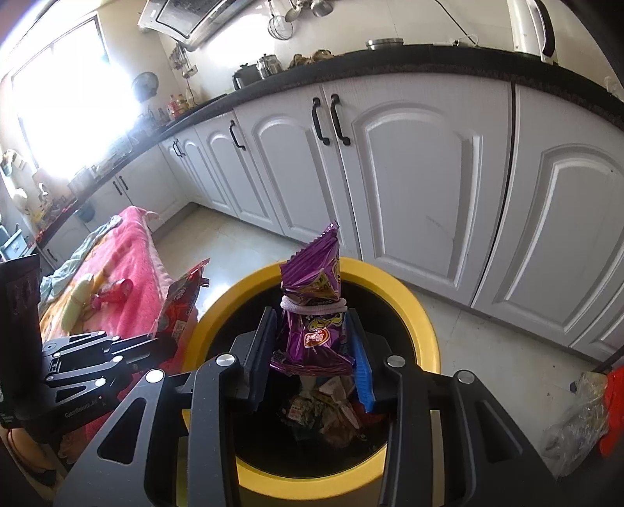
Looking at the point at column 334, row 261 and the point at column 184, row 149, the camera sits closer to the point at column 334, row 261.
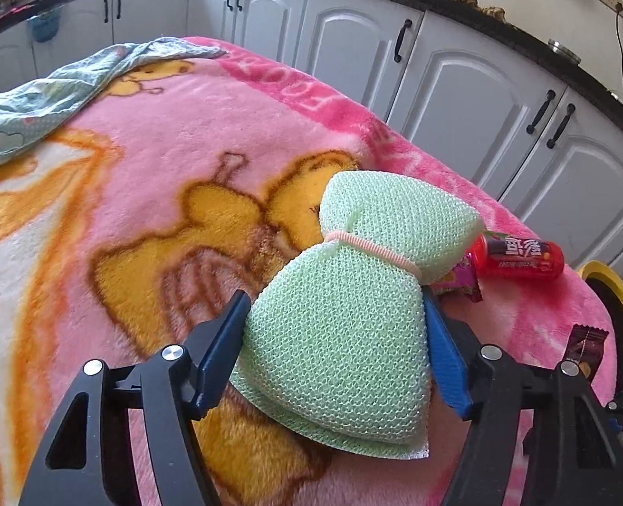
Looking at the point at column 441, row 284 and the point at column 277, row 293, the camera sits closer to the point at column 277, row 293.
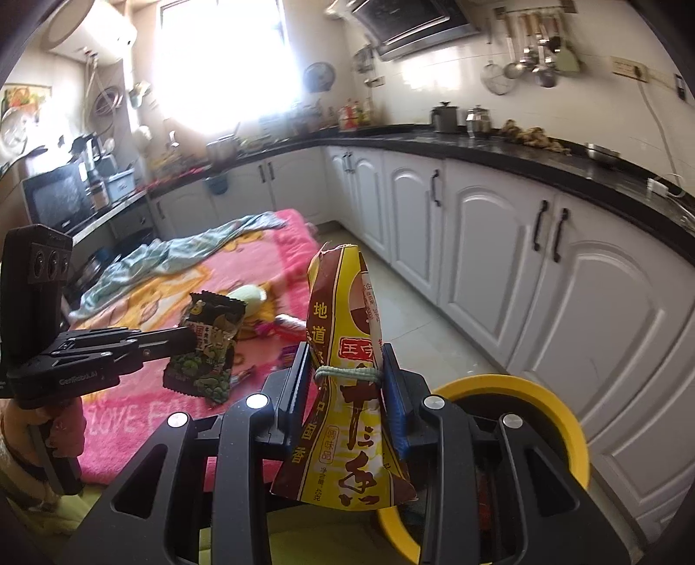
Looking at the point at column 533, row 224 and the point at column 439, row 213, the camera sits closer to the point at column 533, row 224.
